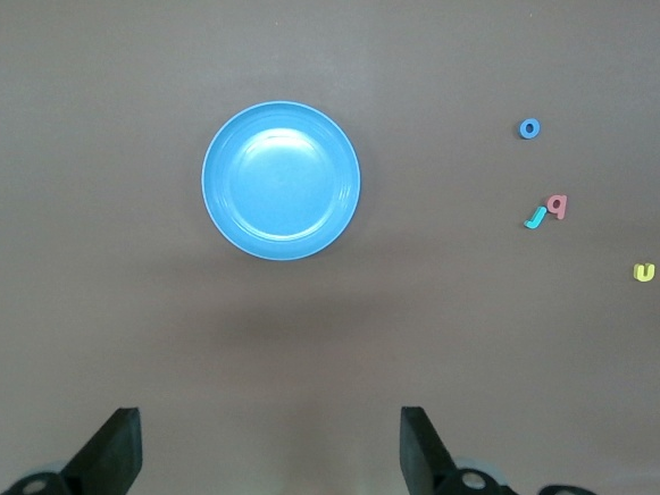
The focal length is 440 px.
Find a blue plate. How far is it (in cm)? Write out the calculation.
Position in the image: (280, 165)
Edges: (281, 101), (281, 259)
Apparent size = 259 - 101 = 158 px
Real size ≈ 19.7 cm
Distance from the camera = focal length * real size / apparent size = 440 * 19.7 / 158 = 54.9 cm
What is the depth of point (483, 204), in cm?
58.4
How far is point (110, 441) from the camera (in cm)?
12.6
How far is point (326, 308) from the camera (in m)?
0.610
